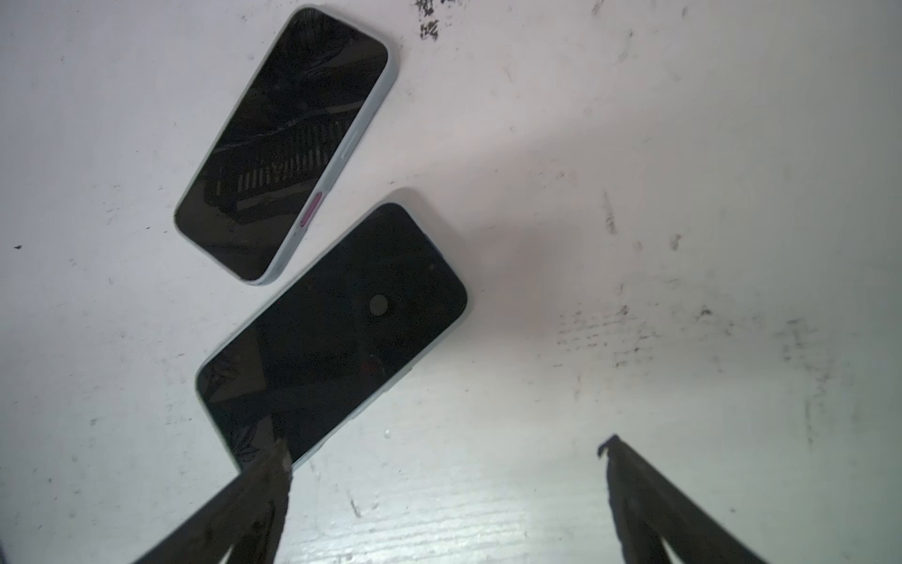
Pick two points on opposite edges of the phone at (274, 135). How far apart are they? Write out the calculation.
Physical span ≈ 7.6 cm
Edge pixels: (233, 111), (338, 174)
Span in the image = sqrt((338 - 233)^2 + (174 - 111)^2) = 122 px
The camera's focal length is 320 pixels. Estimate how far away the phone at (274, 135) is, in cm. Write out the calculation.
Depth = focal length * physical span / span in the image = 320 * 7.6 / 122 = 19.9 cm
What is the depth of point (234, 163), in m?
0.186
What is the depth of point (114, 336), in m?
0.194
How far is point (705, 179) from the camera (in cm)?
15.9
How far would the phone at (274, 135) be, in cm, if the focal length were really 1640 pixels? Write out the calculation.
Depth = focal length * physical span / span in the image = 1640 * 7.6 / 122 = 102.2 cm
